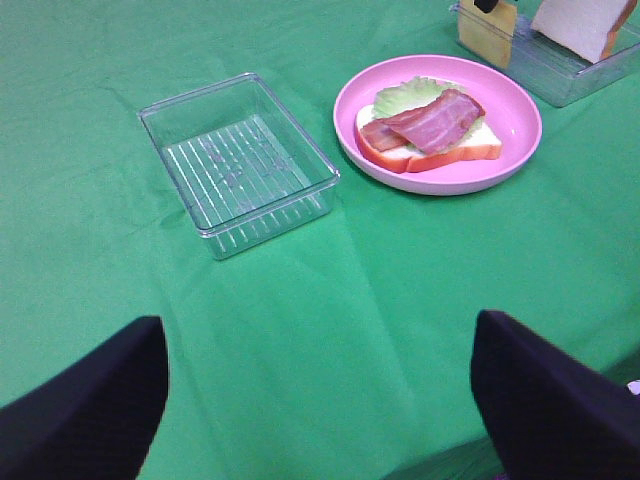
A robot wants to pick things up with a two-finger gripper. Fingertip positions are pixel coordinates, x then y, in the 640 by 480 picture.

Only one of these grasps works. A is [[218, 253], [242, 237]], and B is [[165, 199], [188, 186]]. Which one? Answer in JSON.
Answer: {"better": "B", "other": "too_narrow"}

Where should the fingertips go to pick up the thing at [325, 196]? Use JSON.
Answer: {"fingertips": [[273, 148], [313, 135]]}

